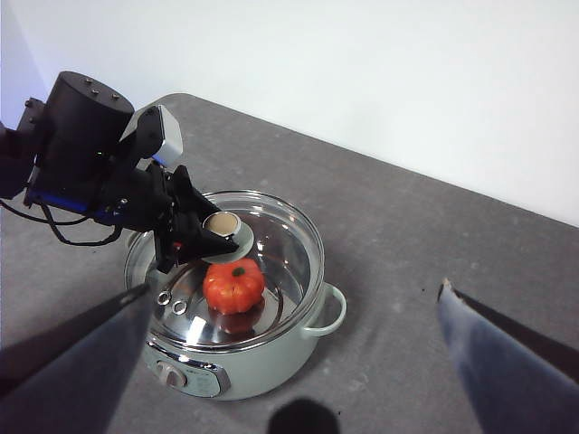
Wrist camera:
Q: If I wanted my jaws lined up with the pumpkin located at x=233, y=284, how far would I slide sideways?
A) left by 8.1 cm
B) right by 8.1 cm
A: A)
Q: How far in the gripper's pointing direction does the pumpkin located at x=233, y=284 lie beyond the fingertips?
A) 19.5 cm
B) 34.5 cm
A: B)
